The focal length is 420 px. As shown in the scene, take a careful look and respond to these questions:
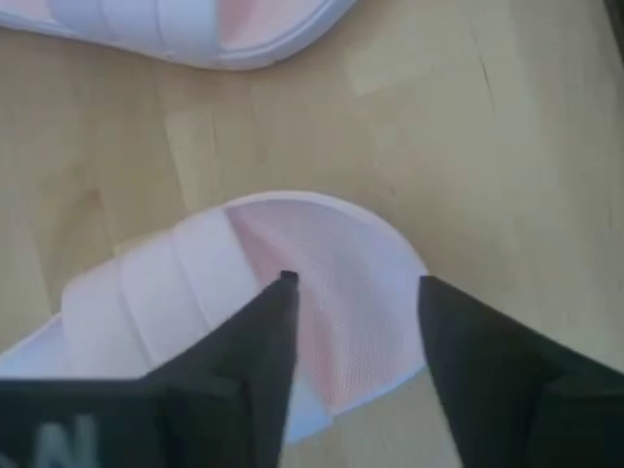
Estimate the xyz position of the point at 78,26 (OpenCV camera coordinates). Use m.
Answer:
(-0.097, -0.086, 0.172)

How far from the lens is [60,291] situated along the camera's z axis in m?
0.23

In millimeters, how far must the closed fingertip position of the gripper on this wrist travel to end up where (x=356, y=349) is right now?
63

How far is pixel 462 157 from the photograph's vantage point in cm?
17.7

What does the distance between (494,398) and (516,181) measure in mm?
128

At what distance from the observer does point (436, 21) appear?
17.8 cm

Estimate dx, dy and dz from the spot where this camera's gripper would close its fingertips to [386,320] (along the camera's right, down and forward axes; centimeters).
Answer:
(1.9, 1.6, 5.4)

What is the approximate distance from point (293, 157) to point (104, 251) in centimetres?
11.3

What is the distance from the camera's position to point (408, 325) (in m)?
0.16

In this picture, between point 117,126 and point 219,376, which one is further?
point 117,126

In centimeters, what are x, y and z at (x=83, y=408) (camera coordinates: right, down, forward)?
(-1.9, 1.4, 3.4)

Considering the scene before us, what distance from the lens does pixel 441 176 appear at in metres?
0.18

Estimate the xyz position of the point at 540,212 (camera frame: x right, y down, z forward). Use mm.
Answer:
(93, -9, 170)

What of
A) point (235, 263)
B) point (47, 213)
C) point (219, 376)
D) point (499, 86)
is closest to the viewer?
point (219, 376)

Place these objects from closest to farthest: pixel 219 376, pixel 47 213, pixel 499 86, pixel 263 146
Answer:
1. pixel 219 376
2. pixel 499 86
3. pixel 263 146
4. pixel 47 213

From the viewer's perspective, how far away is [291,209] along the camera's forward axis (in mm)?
164

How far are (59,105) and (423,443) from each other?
0.25 m

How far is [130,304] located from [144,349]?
0.02 metres

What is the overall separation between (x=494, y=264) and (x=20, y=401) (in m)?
0.17

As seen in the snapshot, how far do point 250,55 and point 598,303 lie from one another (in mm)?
175

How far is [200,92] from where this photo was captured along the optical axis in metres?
0.20

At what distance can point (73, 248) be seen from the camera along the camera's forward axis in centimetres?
22.4

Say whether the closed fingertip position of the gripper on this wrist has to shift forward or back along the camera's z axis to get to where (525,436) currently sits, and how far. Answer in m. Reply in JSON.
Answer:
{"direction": "back", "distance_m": 0.050}

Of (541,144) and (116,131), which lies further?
(116,131)

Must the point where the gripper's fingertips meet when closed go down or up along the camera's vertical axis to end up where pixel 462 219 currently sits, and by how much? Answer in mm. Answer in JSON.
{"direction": "up", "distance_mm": 24}

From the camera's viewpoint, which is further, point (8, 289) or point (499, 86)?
point (8, 289)

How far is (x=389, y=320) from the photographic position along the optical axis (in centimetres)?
16.4
